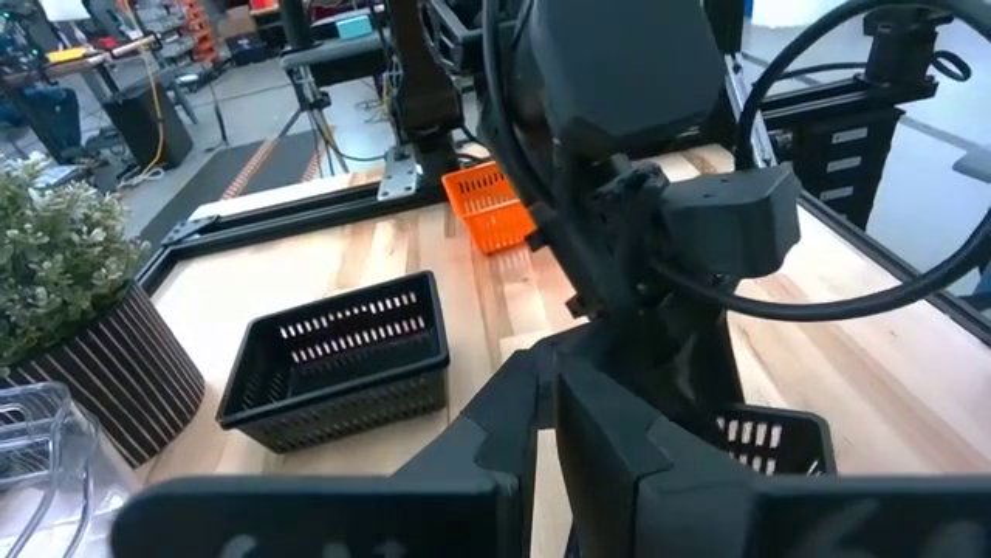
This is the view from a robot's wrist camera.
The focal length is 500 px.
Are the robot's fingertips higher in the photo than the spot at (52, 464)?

Yep.

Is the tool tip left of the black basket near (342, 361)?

Nope.

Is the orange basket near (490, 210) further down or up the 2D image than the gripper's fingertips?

Up.

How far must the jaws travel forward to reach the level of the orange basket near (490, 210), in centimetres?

Approximately 40.6 centimetres.

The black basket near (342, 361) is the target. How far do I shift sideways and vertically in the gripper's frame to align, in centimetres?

Left by 14.9 centimetres / down by 15.8 centimetres.

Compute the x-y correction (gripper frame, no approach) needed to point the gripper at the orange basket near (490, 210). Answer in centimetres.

Left by 2.2 centimetres / down by 4.7 centimetres.

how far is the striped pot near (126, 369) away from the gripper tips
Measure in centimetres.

Approximately 37.6 centimetres.

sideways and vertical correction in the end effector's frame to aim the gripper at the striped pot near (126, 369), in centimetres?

Left by 28.1 centimetres / down by 12.4 centimetres.

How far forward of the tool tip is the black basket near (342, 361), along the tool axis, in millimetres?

Approximately 292 millimetres.

